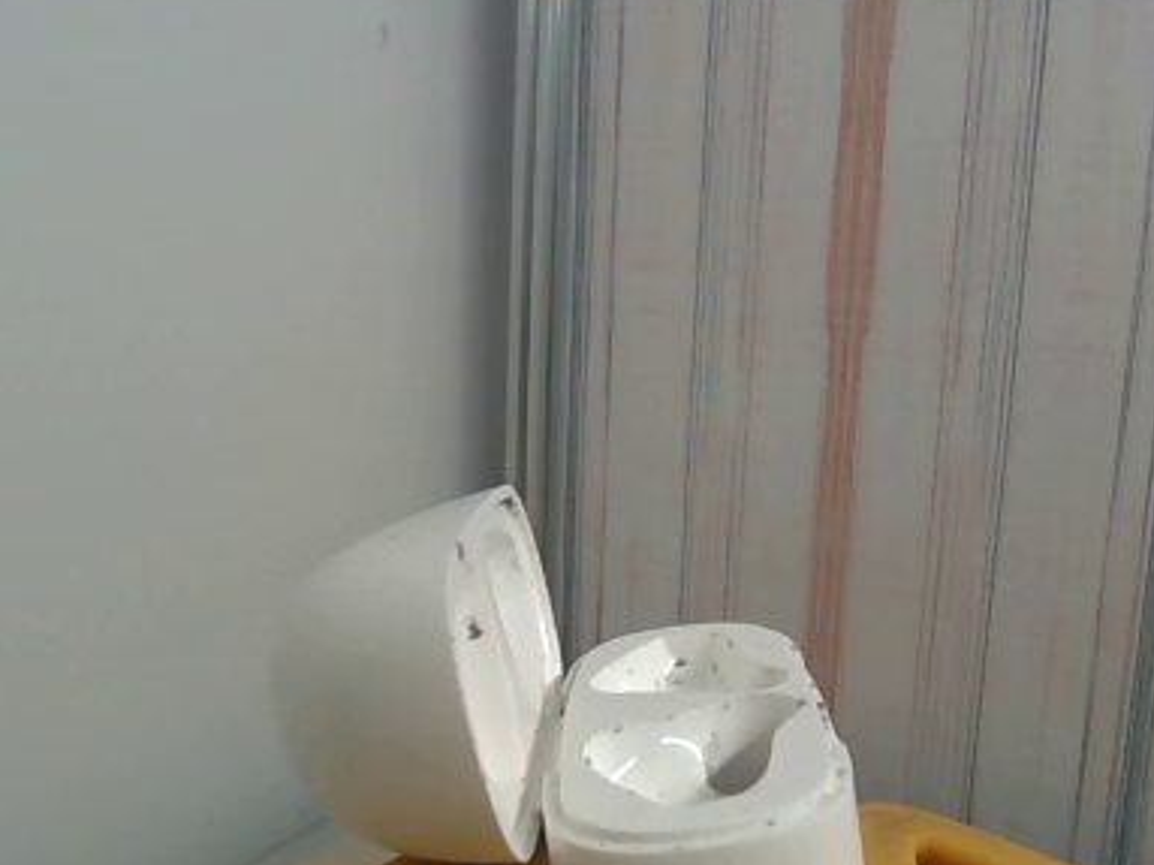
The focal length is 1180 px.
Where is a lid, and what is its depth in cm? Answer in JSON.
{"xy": [414, 673], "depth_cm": 7.2}
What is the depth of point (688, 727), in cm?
7.6
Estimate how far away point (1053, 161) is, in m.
0.77
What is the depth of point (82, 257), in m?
0.65
